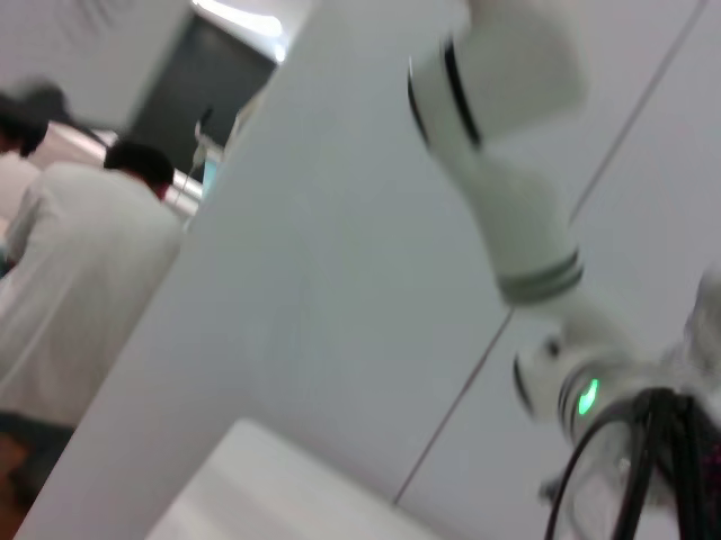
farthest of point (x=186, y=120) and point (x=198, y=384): Point (x=186, y=120).
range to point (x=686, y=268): 0.740 metres.
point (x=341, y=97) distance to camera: 0.812 metres.
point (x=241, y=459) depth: 0.707 metres.
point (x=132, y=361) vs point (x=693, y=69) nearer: Point (x=693, y=69).
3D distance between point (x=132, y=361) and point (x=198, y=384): 0.086 metres.
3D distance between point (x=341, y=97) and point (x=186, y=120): 3.059 metres.
